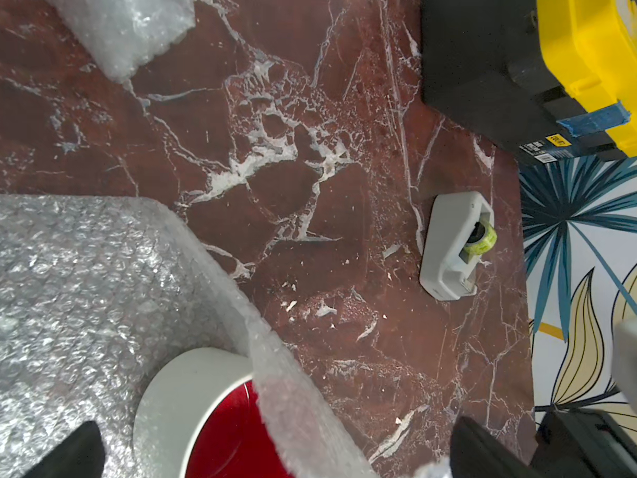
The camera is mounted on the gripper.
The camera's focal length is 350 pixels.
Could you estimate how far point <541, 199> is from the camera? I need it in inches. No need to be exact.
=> 27
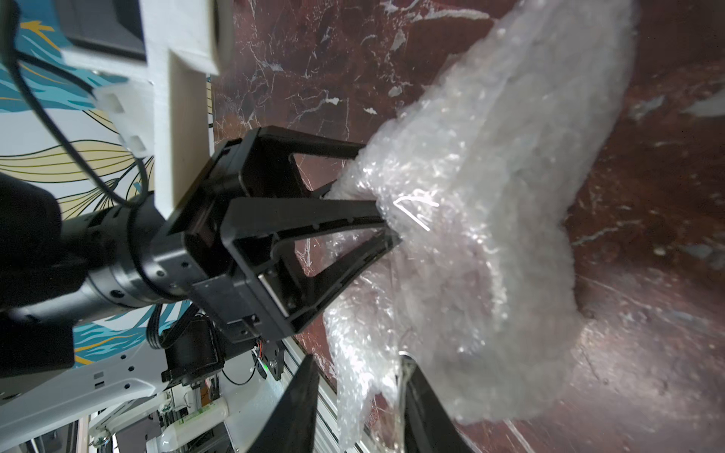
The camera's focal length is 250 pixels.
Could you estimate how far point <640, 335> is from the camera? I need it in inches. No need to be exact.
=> 5
